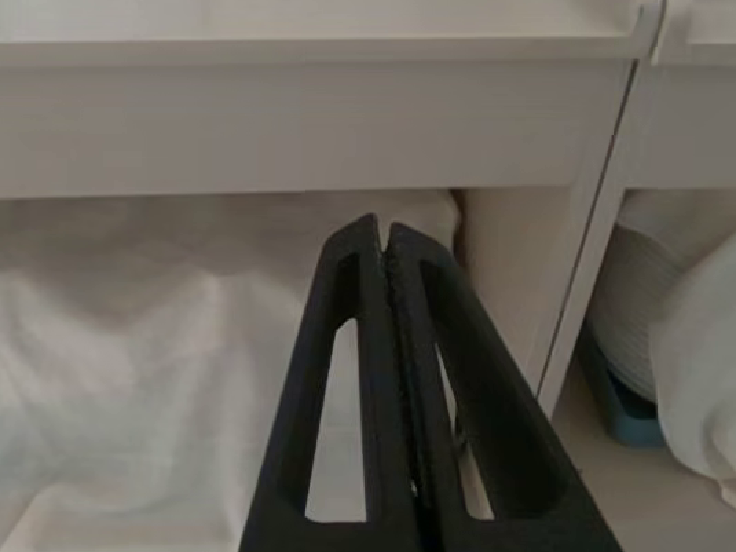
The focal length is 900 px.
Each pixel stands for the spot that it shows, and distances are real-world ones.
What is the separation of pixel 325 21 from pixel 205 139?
9.4cm

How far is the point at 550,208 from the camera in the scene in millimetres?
613

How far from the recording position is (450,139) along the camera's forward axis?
1.736 ft

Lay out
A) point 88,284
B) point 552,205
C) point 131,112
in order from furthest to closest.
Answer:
1. point 88,284
2. point 552,205
3. point 131,112

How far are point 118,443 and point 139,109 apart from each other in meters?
0.377

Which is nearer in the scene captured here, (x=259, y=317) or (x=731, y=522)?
(x=259, y=317)

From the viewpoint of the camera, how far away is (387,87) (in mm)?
496

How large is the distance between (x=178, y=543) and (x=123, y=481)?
0.073 metres

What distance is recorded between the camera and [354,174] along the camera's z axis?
21.02 inches

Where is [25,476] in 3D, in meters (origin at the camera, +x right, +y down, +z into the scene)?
(-0.308, 0.180, 0.781)

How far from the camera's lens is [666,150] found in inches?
21.93

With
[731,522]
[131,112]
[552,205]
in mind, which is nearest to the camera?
[131,112]

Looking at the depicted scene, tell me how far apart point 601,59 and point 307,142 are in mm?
169

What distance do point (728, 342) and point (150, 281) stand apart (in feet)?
1.644

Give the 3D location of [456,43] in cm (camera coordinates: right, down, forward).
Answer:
(4.6, -12.4, 48.2)

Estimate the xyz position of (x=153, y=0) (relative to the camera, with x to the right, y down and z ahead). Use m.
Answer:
(-0.119, -0.152, 0.490)

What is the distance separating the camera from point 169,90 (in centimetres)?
47.8

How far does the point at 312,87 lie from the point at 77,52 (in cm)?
12.5

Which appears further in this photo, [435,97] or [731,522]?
[731,522]

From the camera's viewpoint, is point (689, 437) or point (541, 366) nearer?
point (541, 366)

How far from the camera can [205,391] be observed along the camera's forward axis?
74.5cm

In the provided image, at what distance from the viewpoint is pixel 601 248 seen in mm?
604

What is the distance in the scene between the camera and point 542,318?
2.137ft
